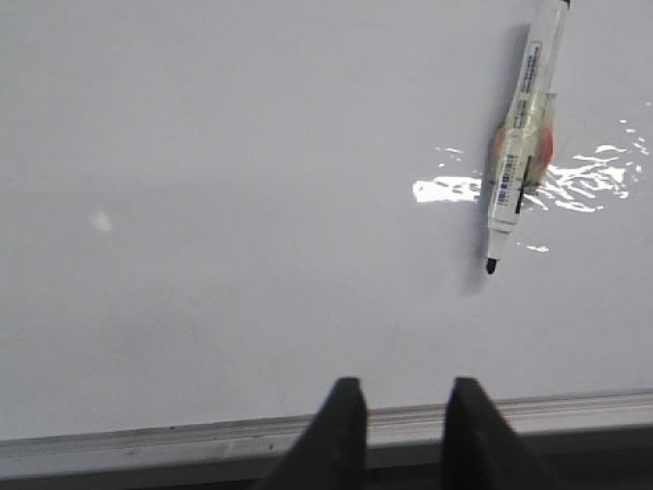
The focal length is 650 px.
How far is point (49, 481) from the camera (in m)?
0.321
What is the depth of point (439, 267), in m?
0.324
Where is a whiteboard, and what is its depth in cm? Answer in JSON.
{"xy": [238, 139], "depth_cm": 31.3}
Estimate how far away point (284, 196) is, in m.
0.316
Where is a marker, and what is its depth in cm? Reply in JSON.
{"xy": [521, 127], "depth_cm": 29.7}
